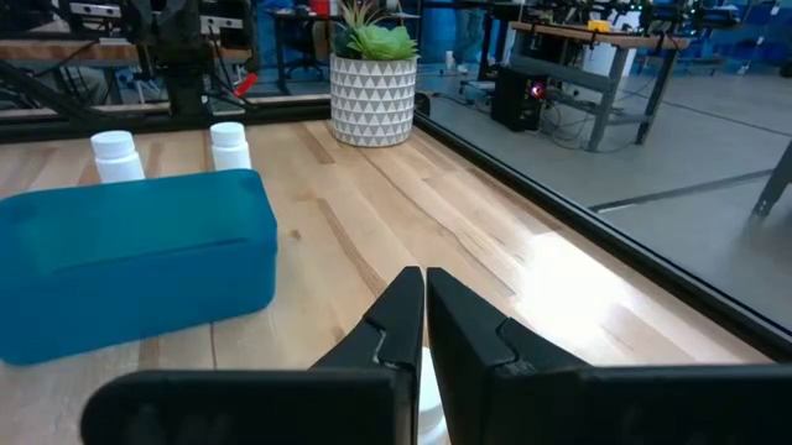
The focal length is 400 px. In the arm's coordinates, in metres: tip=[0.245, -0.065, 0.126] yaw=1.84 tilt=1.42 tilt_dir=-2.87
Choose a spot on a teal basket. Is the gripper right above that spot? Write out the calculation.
Teal basket: pixel (139, 258)
Going straight down, the gripper lands: below the picture
Offset right in the picture ≈ -0.163 m
Offset up in the picture ≈ 0.111 m
Picture right, in the arm's axes = (cos(yaw), sin(yaw)) = (cos(1.84), sin(1.84)) = (-0.266, 0.964)
Picture up, in the arm's axes = (-sin(yaw), cos(yaw)) = (-0.964, -0.266)
Move = offset right * picture right + offset up * picture up = -0.163 * (-0.266, 0.964) + 0.111 * (-0.964, -0.266) = (-0.064, -0.187) m
Target = tip + move = (0.245, -0.065) + (-0.064, -0.187) = (0.181, -0.252) m
Distance to move = sqrt((-0.064)^2 + (-0.187)^2) = 0.198 m
Lined up (within 0.02 m)? 0.198 >= 0.02, so no
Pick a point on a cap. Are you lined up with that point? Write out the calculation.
Cap: pixel (227, 131)
Going straight down, the gripper lands: below the picture
Offset right in the picture ≈ -0.197 m
Offset up in the picture ≈ 0.351 m
Picture right, in the arm's axes = (cos(yaw), sin(yaw)) = (cos(1.84), sin(1.84)) = (-0.266, 0.964)
Picture up, in the arm's axes = (-sin(yaw), cos(yaw)) = (-0.964, -0.266)
Move = offset right * picture right + offset up * picture up = -0.197 * (-0.266, 0.964) + 0.351 * (-0.964, -0.266) = (-0.286, -0.283) m
Target = tip + move = (0.245, -0.065) + (-0.286, -0.283) = (-0.041, -0.348) m
Distance to move = sqrt((-0.286)^2 + (-0.283)^2) = 0.402 m
Lined up (within 0.02 m)? 0.402 >= 0.02, so no
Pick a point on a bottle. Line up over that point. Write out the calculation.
Bottle: pixel (119, 166)
Going straight down, the gripper lands: below the picture
Offset right in the picture ≈ -0.293 m
Offset up in the picture ≈ 0.299 m
Picture right, in the arm's axes = (cos(yaw), sin(yaw)) = (cos(1.84), sin(1.84)) = (-0.266, 0.964)
Picture up, in the arm's axes = (-sin(yaw), cos(yaw)) = (-0.964, -0.266)
Move = offset right * picture right + offset up * picture up = -0.293 * (-0.266, 0.964) + 0.299 * (-0.964, -0.266) = (-0.210, -0.362) m
Target = tip + move = (0.245, -0.065) + (-0.210, -0.362) = (0.035, -0.427) m
Distance to move = sqrt((-0.210)^2 + (-0.362)^2) = 0.419 m
Lined up before moving (within 0.02 m)? 0.419 >= 0.02, so no
